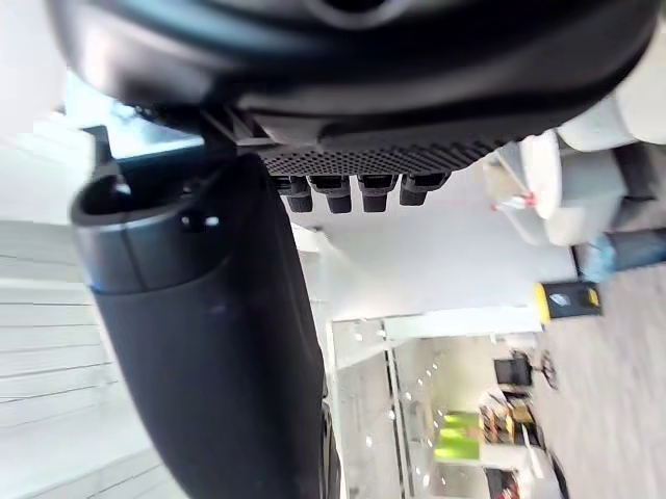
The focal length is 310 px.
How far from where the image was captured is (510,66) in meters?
0.041

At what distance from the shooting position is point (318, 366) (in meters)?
0.084

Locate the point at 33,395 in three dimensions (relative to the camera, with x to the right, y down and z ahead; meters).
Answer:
(-1.654, 0.760, 1.629)

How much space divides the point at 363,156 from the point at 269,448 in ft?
0.216

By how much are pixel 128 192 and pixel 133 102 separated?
0.048 feet

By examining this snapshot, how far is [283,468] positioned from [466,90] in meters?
0.082

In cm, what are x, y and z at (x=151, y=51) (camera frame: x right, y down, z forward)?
(-2.5, -2.7, 4.1)

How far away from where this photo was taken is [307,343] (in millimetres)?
75

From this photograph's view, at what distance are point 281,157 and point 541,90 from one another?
0.152 ft

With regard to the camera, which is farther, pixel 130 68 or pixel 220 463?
pixel 220 463

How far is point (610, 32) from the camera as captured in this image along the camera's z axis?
3.9 centimetres

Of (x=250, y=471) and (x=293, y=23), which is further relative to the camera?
(x=250, y=471)

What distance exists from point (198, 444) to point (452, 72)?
8.0cm

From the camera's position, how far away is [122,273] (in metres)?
0.047

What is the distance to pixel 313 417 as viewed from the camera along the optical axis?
0.077 m

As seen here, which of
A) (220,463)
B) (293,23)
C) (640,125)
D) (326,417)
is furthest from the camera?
(640,125)

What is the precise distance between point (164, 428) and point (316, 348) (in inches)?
1.45

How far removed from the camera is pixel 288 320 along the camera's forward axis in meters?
0.065

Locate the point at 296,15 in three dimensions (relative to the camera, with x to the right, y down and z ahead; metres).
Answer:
(-0.005, -0.028, 0.036)

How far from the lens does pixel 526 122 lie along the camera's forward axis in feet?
0.168

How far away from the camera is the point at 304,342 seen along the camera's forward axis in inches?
2.85

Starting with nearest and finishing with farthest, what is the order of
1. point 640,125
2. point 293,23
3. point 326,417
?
point 293,23, point 326,417, point 640,125

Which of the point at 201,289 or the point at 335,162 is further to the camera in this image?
the point at 335,162
